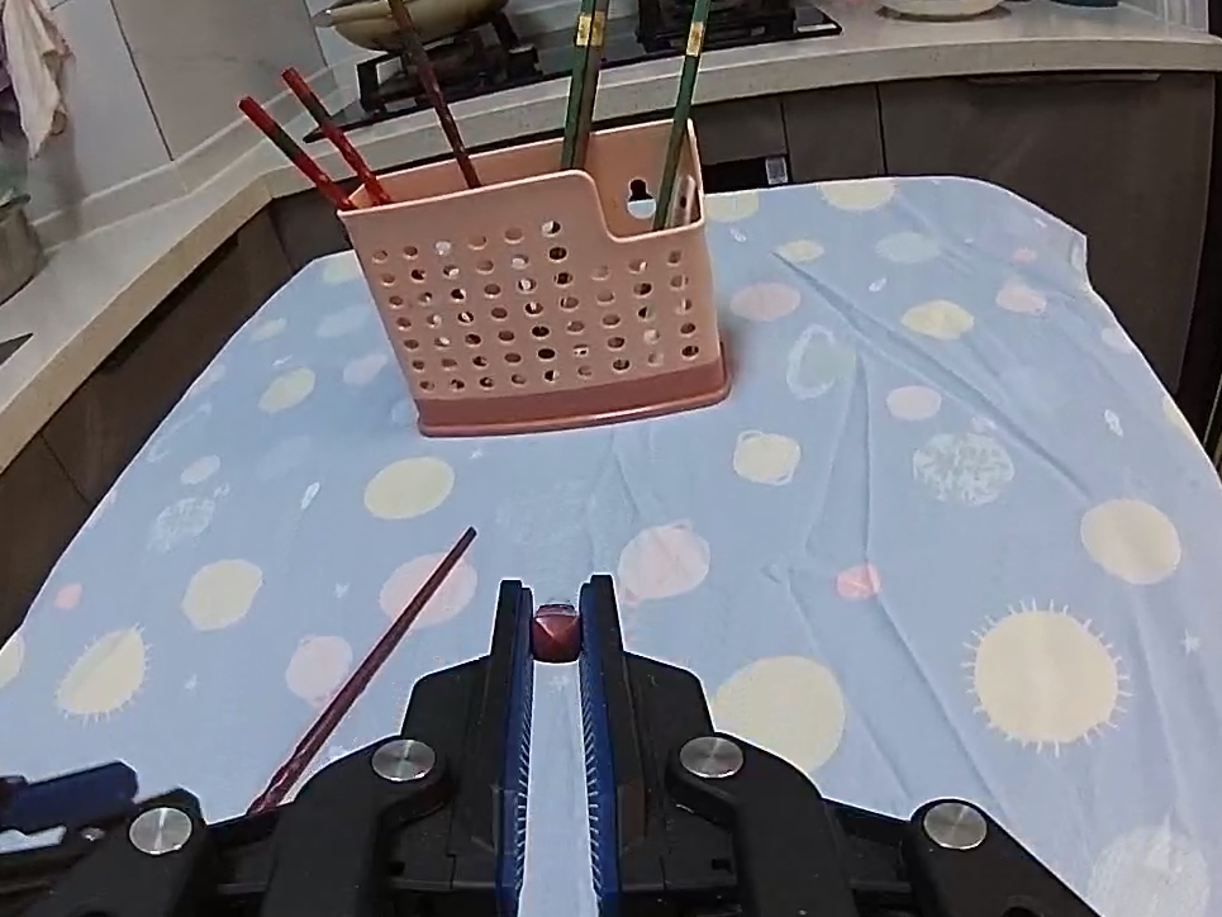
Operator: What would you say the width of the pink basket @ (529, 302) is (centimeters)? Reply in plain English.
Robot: 17.8 cm wide.
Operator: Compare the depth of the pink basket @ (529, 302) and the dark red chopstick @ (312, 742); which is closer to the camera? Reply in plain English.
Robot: The dark red chopstick, by the look of it.
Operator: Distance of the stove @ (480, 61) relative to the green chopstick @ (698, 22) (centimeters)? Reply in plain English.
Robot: ~84.9 cm
